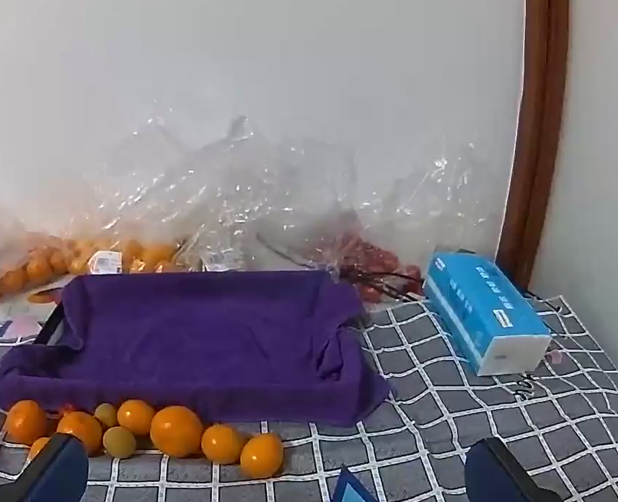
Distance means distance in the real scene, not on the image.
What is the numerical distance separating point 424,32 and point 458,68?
0.248ft

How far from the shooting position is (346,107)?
0.629 metres

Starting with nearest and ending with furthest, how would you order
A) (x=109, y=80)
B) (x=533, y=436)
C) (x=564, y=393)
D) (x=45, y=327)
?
(x=533, y=436) → (x=564, y=393) → (x=45, y=327) → (x=109, y=80)

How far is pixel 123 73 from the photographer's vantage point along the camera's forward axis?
0.562m

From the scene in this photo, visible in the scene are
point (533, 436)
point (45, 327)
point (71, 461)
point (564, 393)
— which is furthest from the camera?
point (45, 327)

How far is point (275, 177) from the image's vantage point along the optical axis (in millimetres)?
537

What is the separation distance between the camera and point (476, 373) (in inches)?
16.50

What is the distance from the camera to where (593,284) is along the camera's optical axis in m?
0.545

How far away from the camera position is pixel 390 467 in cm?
31.5

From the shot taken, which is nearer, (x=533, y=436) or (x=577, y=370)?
(x=533, y=436)

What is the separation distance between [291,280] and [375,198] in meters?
0.196

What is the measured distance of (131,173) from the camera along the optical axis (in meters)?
0.562

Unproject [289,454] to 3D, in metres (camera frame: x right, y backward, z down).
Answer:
(-0.014, -0.330, 0.163)

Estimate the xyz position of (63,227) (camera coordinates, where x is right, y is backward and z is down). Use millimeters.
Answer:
(-393, -640, -48)

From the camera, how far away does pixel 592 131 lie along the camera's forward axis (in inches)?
20.93

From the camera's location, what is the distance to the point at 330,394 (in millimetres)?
362

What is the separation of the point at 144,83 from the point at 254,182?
9.01 inches

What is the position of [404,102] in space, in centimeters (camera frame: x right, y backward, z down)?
(14.4, -63.4, -22.5)

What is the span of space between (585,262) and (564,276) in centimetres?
5.6

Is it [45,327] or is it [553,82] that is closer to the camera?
[45,327]

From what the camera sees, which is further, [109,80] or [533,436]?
[109,80]

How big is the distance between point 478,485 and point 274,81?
595 mm

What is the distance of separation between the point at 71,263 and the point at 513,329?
1.917ft
